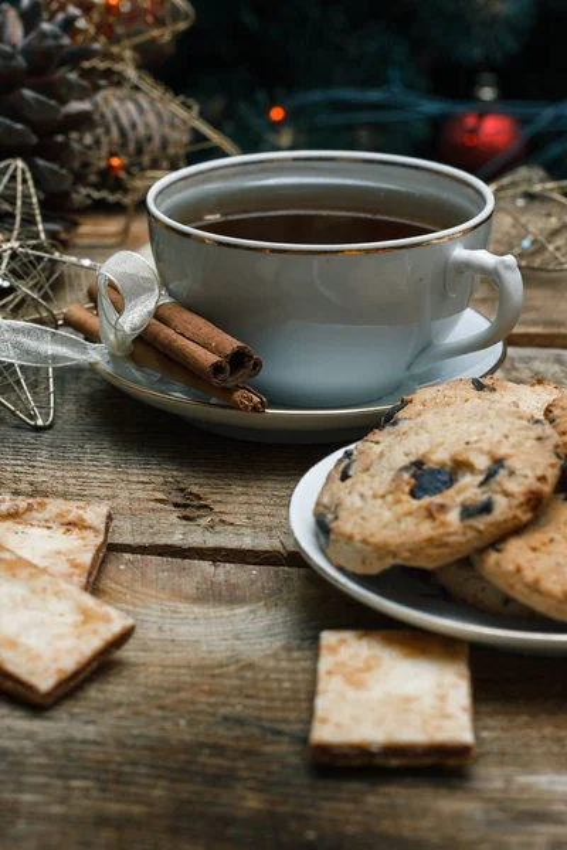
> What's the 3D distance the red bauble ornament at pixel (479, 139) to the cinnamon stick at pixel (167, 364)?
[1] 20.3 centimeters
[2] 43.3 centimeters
[2] 43.3 centimeters
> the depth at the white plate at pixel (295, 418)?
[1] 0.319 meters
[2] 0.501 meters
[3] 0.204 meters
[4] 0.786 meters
[2] 0.501 meters
